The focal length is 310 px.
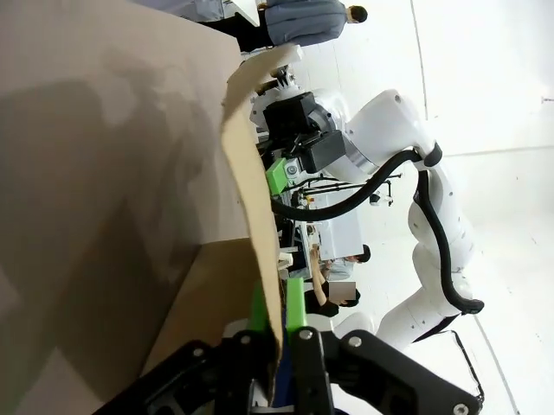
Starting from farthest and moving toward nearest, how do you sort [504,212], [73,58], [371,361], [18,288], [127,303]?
[504,212], [127,303], [73,58], [18,288], [371,361]

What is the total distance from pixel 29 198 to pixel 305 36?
101.54 inches

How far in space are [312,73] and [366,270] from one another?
7.920ft

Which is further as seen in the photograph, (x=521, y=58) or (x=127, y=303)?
(x=521, y=58)

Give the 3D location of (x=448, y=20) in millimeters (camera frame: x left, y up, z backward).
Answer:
(-2102, 2397, -2981)

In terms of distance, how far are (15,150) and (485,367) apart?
334.3 centimetres

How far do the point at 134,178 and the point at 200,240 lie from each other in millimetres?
139

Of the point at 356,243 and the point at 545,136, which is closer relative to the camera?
the point at 356,243

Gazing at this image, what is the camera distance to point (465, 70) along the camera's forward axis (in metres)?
3.21

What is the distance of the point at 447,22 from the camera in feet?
9.83

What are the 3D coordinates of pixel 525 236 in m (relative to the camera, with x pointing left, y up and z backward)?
(-3.436, -0.337, -3.443)

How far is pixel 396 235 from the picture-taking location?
3.43 meters

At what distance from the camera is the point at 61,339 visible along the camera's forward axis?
140 millimetres

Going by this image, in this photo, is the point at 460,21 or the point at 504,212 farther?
the point at 504,212

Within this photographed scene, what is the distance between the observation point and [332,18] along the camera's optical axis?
2116mm

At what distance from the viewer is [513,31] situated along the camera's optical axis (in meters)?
2.79

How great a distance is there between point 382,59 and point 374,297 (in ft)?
9.15

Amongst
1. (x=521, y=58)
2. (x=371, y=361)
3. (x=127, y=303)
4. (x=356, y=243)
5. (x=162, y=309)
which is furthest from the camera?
(x=521, y=58)

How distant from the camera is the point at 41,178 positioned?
5.59 inches

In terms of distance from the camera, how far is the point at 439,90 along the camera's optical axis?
134.21 inches

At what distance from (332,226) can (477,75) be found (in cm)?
285.8

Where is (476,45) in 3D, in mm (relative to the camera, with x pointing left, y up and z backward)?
(-2499, 2128, -3027)

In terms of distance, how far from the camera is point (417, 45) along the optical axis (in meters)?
3.22
